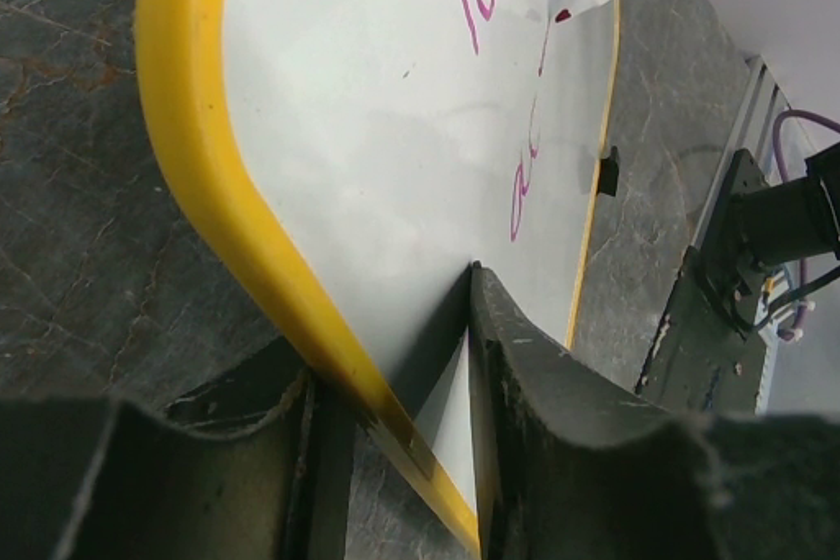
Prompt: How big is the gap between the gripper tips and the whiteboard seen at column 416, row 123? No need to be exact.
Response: That's about 2 in.

